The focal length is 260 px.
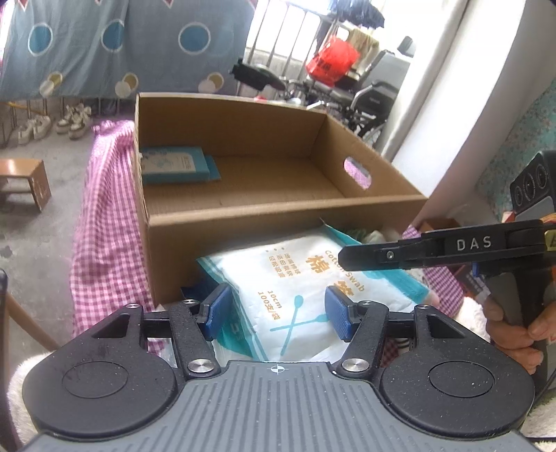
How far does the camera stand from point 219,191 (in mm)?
375

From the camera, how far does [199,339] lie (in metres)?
0.074

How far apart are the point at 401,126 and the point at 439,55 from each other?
39.0cm

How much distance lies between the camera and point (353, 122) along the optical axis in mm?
1229

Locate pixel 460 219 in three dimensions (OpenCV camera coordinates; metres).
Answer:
(1.021, -0.058, 1.208)

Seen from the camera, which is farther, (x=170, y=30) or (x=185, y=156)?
(x=170, y=30)

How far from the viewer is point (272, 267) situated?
16.6 cm

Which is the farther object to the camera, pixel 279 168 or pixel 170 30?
pixel 170 30

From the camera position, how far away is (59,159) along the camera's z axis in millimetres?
923

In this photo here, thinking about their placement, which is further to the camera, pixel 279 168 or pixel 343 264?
pixel 279 168

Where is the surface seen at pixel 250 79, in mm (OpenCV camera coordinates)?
(-143, -771, 1175)

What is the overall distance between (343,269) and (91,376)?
0.167m

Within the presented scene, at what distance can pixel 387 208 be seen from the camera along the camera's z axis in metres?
0.280

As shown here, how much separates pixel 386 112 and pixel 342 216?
49.00 inches

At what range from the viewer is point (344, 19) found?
4.005 ft

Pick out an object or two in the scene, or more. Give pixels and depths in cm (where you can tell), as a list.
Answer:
- cardboard box (278, 219): 19.9 cm
- cotton swab pack (295, 285)

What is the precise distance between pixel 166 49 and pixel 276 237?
5.213 ft

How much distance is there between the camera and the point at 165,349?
0.179m
